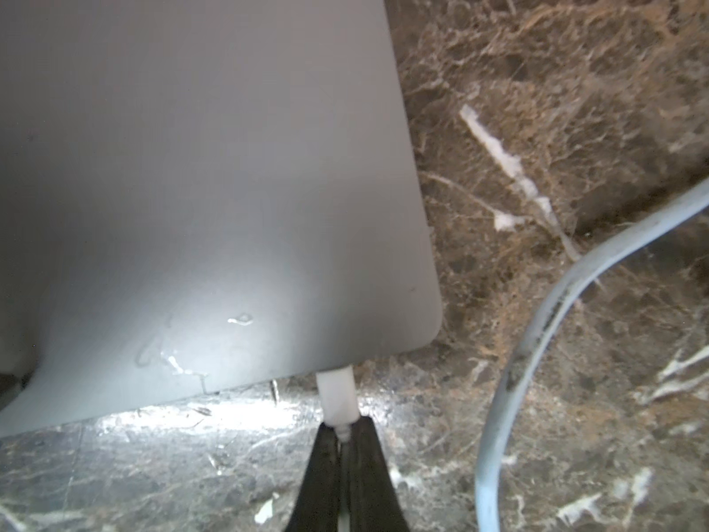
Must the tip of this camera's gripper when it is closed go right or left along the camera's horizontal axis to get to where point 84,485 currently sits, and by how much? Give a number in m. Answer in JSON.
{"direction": "left", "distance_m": 0.106}

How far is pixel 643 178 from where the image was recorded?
4.63 inches

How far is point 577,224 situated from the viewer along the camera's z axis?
11.8 cm

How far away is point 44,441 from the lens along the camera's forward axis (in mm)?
112

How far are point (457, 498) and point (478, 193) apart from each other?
12.0 cm

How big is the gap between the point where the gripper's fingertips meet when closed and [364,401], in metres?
0.026

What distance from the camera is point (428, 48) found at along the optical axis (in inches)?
4.14

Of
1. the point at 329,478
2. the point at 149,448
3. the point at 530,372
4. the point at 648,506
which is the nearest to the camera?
the point at 329,478

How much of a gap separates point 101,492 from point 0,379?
6.9cm

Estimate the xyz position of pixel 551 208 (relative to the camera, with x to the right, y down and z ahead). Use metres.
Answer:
(0.075, -0.021, 0.116)

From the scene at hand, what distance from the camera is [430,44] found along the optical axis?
105 mm

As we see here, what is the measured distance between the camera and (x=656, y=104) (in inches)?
4.49

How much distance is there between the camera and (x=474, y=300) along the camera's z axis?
11.9 cm

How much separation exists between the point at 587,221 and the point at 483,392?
0.245 ft

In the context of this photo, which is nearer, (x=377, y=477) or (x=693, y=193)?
(x=377, y=477)

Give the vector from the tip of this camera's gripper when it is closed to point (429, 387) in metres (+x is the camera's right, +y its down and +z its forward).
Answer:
(0.032, -0.004, 0.026)

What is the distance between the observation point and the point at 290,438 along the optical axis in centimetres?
12.0

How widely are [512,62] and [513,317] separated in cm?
8.8

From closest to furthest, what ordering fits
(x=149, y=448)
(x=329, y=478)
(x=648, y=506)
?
(x=329, y=478), (x=149, y=448), (x=648, y=506)

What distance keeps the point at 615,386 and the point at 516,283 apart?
0.203 feet

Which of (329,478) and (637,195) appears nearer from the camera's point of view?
(329,478)

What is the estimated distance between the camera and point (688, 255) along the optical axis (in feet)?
0.404

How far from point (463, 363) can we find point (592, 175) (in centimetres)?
8.3

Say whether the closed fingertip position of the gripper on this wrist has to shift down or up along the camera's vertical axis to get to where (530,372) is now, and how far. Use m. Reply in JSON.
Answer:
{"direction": "up", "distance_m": 0.019}

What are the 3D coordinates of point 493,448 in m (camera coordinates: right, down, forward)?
(0.044, 0.054, 0.097)

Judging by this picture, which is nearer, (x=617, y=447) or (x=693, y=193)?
(x=693, y=193)

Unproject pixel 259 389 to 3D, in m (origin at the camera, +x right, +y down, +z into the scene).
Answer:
(-0.037, 0.045, 0.117)
